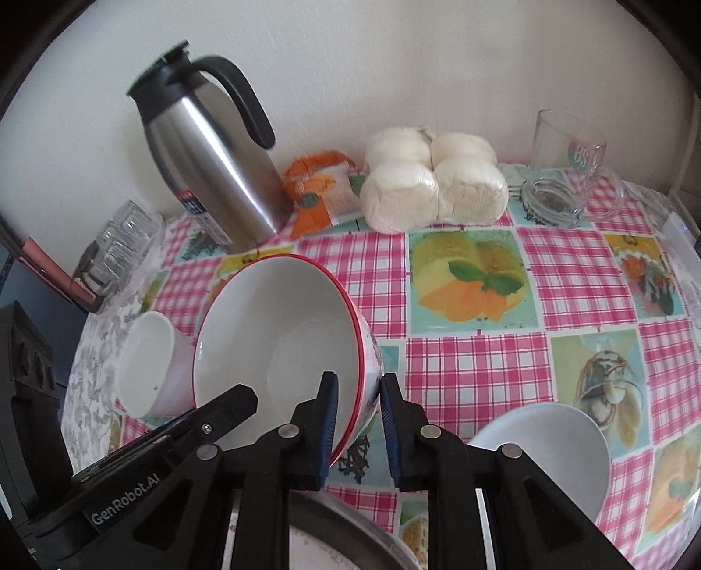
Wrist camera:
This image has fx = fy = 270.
Comparing the surface at [560, 280] and the surface at [392, 388], the more distant object is the surface at [560, 280].
In the real scene, the surface at [511, 293] and the surface at [481, 259] are separated by 45 millimeters, point to point.
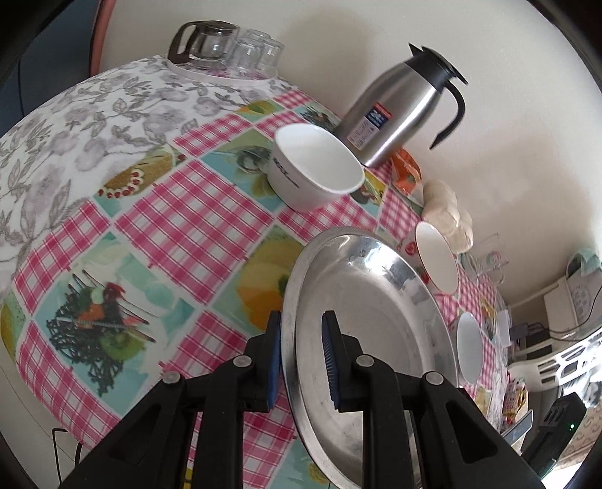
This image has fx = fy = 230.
Comparing the surface at [186, 148] and the surface at [474, 312], the more distant object is the surface at [474, 312].
In the real scene, the surface at [489, 339] and the surface at [221, 328] are separated by 605 millimeters, point to point.
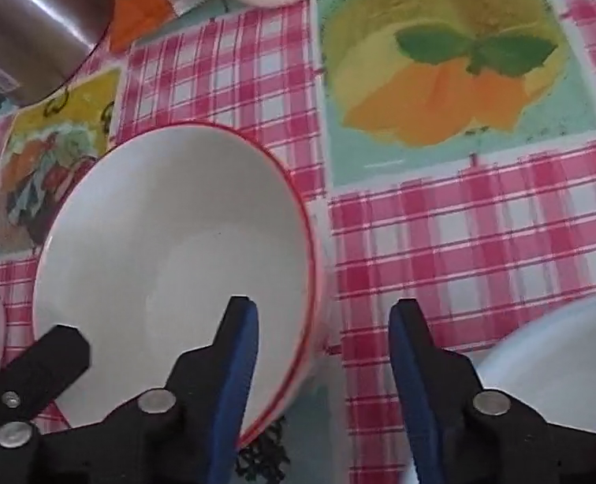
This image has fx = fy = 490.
Comparing the surface at [286, 395] and the surface at [151, 206], the more distant object is the surface at [151, 206].
In the real scene, the surface at [151, 206] and the surface at [359, 147] are separated by 89 millimeters, point to point.
